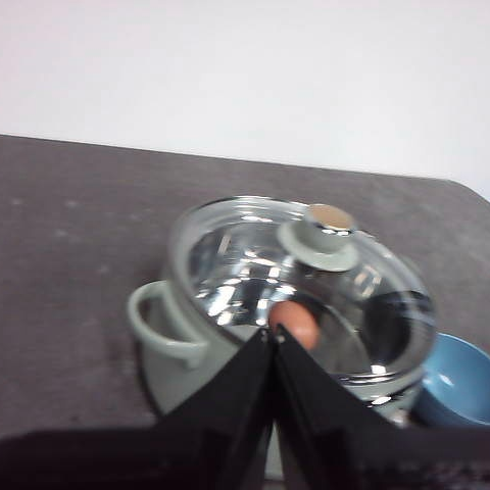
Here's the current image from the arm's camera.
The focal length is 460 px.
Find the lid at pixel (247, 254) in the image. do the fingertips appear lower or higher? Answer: Lower
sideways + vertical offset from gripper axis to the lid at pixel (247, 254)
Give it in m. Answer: 0.025 m to the left; 0.101 m down
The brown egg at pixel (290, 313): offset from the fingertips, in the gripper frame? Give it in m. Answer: 0.017 m to the right; 0.140 m down; 0.269 m forward
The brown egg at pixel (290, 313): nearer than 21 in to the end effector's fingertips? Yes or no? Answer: Yes
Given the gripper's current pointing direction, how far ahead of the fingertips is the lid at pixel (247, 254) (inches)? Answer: Approximately 12.7 in
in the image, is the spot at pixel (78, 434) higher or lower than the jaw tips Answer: Lower
